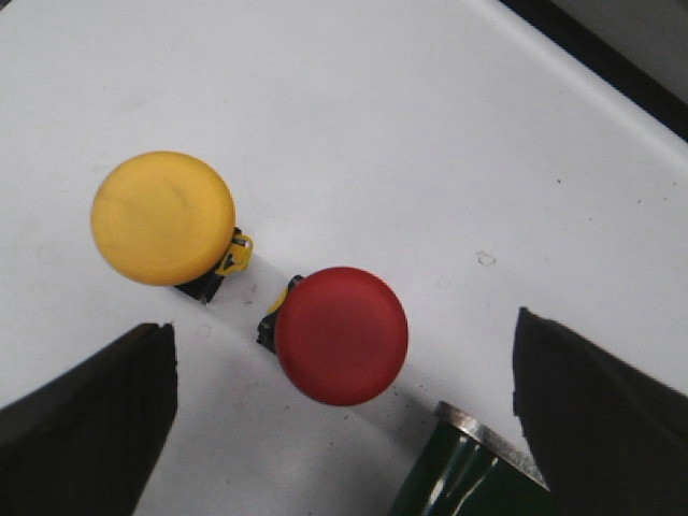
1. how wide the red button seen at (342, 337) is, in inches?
Probably around 1.5 inches.
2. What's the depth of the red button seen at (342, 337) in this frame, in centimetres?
The depth is 14.9 centimetres.
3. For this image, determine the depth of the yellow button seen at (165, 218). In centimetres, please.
Roughly 14.8 centimetres.
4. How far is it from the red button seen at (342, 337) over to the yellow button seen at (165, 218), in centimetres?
About 6.0 centimetres apart.
